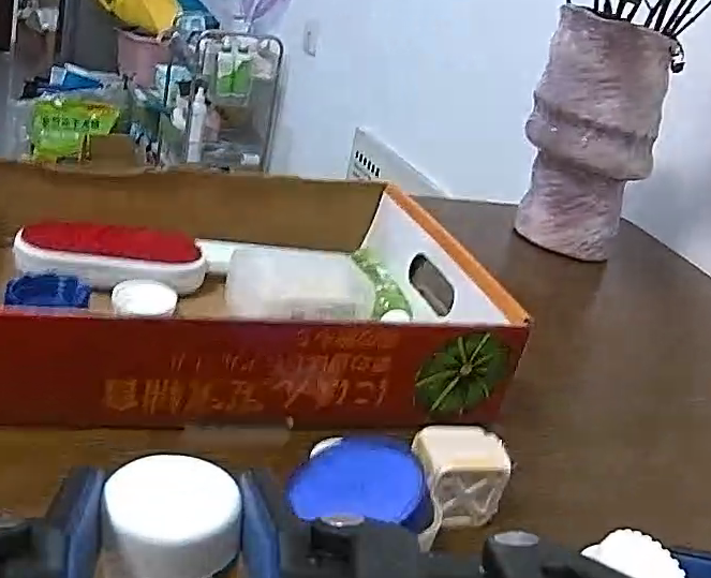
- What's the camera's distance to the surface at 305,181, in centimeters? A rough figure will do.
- 61 centimeters.
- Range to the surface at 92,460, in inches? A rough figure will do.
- 15 inches.
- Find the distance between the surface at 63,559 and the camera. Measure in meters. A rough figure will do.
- 0.10 meters.
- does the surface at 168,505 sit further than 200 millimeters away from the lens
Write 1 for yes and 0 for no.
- 0
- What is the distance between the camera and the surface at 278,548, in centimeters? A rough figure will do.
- 11 centimeters.
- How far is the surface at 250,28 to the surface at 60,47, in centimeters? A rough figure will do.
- 109 centimeters.
